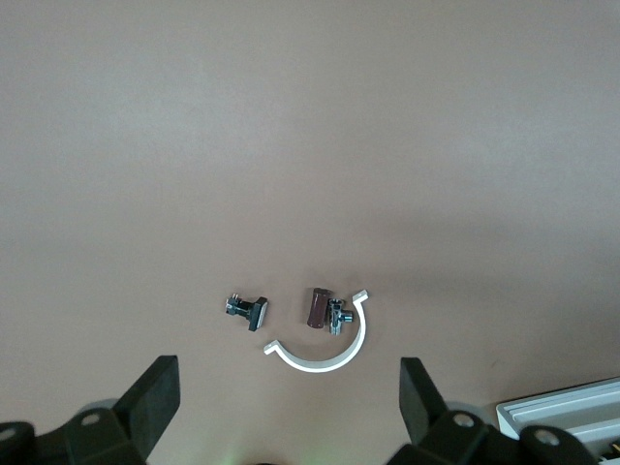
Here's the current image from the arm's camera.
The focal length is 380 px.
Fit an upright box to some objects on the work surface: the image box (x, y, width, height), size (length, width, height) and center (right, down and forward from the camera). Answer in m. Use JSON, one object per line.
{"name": "brown cylindrical part", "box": [307, 288, 24, 40], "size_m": [0.064, 0.028, 0.024], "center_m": [0.015, 0.124, 0.621]}
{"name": "white curved plastic part", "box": [264, 290, 104, 83], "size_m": [0.195, 0.096, 0.017], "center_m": [0.029, 0.185, 0.635]}

